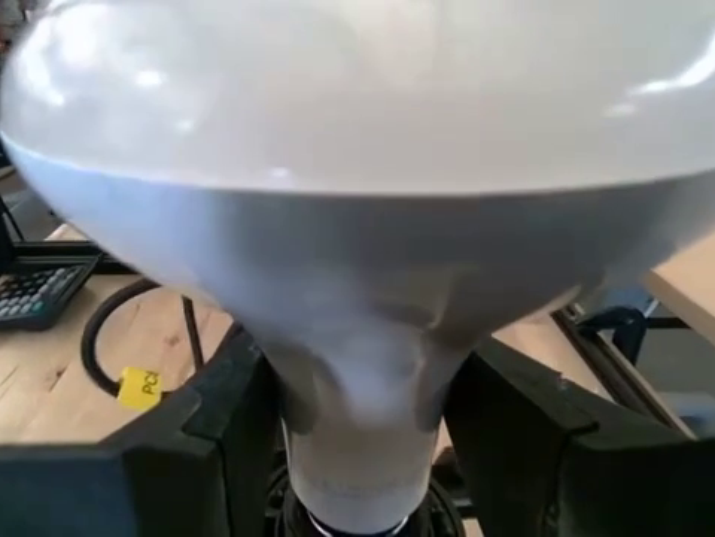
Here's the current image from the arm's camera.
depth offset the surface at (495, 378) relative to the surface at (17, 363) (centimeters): -40.8
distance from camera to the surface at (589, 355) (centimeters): 53.5
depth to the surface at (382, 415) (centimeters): 8.3
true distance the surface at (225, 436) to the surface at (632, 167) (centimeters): 5.6
